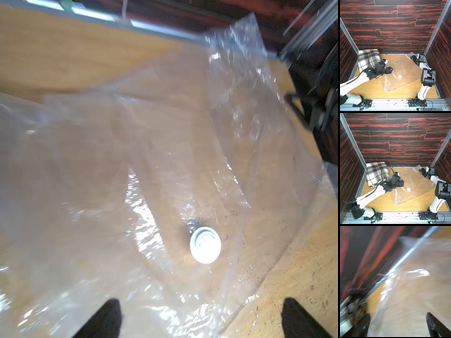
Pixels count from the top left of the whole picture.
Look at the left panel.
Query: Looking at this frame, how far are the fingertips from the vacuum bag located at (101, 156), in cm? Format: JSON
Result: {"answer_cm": 30.0}
